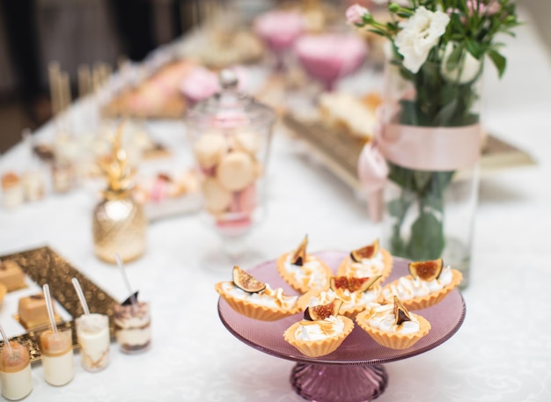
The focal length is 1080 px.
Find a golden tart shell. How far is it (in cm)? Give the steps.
Pixel: (255, 308)
Edge pixels: (215, 288), (296, 313)
Size in pixels = √((296 - 215)² + (313 - 288)²) = 85 px
Physical size ≈ 7.8 cm
Distance = focal length × physical size / size in pixels = 1080 × 7.8 / 85 = 99.1 cm
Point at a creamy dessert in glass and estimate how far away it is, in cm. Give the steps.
Pixel: (93, 340)
Edge pixels: (91, 313), (95, 370)
Size in pixels = √((95 - 91)² + (370 - 313)²) = 57 px
Physical size ≈ 5.7 cm
Distance = focal length × physical size / size in pixels = 1080 × 5.7 / 57 = 108.0 cm
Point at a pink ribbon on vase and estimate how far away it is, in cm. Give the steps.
Pixel: (414, 155)
Edge pixels: (358, 174), (481, 132)
Size in pixels = √((481 - 358)² + (174 - 132)²) = 130 px
Physical size ≈ 14.3 cm
Distance = focal length × physical size / size in pixels = 1080 × 14.3 / 130 = 118.8 cm
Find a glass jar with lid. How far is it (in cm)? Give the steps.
Pixel: (231, 154)
Edge pixels: (228, 69), (235, 235)
Size in pixels = √((235 - 228)² + (235 - 69)²) = 166 px
Physical size ≈ 19.3 cm
Distance = focal length × physical size / size in pixels = 1080 × 19.3 / 166 = 125.6 cm
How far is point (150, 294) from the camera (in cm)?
123.8
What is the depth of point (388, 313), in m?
0.986
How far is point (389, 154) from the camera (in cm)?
122.8
